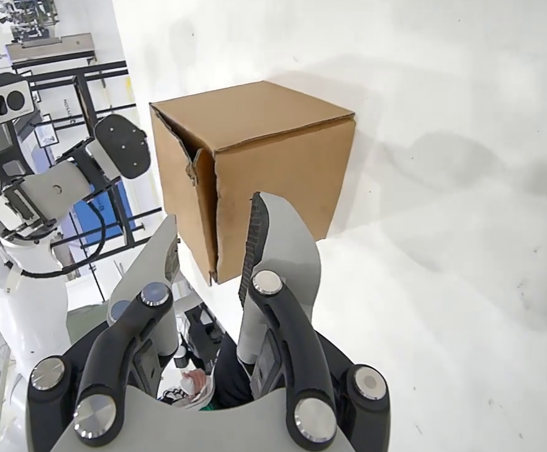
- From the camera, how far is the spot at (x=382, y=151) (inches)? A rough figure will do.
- ~6 in.
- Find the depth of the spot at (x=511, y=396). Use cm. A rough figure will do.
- ~14 cm.
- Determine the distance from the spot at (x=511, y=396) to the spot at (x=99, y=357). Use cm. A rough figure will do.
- ~17 cm.
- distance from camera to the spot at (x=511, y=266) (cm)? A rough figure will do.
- ~12 cm.
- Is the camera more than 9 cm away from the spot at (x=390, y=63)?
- Yes.
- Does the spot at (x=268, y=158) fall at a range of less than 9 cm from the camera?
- No.
